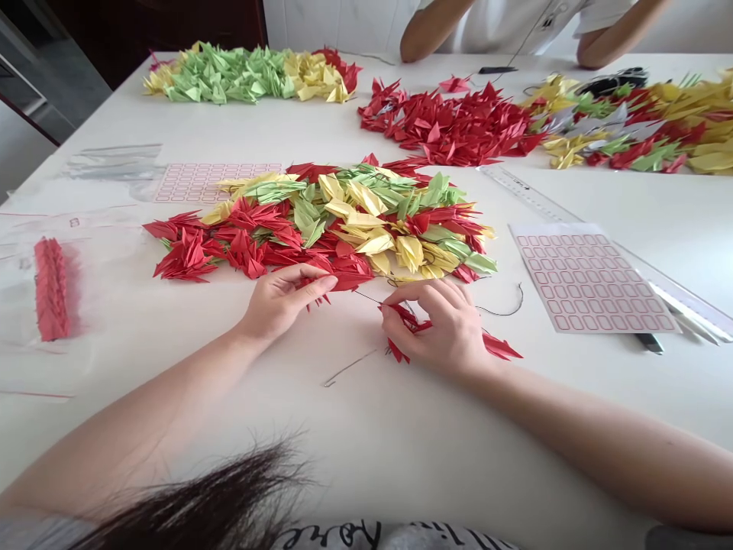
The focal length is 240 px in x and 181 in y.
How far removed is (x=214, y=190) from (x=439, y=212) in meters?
0.340

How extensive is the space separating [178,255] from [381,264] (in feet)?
0.815

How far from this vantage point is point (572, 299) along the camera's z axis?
0.363 meters

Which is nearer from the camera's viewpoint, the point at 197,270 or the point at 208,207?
the point at 197,270

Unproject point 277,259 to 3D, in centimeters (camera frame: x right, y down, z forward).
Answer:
(-11.3, -2.7, 29.2)

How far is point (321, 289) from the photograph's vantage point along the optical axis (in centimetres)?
21.9

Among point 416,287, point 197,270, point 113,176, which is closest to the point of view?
point 416,287

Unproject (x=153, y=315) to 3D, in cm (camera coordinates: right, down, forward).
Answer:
(-26.0, 6.6, 24.6)

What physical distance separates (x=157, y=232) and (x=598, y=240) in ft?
1.989

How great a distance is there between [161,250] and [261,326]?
0.233m

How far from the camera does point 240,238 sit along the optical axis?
0.267 m

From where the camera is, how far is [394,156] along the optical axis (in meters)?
0.460

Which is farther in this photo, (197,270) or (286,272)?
(197,270)

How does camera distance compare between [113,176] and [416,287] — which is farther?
[113,176]

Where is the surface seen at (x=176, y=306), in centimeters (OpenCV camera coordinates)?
(-23.6, 5.3, 25.8)

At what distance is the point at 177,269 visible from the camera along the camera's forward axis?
250mm

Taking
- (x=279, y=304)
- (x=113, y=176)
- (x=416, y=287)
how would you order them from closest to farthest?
(x=279, y=304), (x=416, y=287), (x=113, y=176)

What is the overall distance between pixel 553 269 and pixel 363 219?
10.33 inches

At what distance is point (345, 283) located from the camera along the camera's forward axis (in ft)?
0.752

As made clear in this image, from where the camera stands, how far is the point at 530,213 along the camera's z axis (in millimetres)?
428

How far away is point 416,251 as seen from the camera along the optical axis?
0.316 m

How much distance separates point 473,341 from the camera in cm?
22.9

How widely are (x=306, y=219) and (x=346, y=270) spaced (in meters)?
0.106
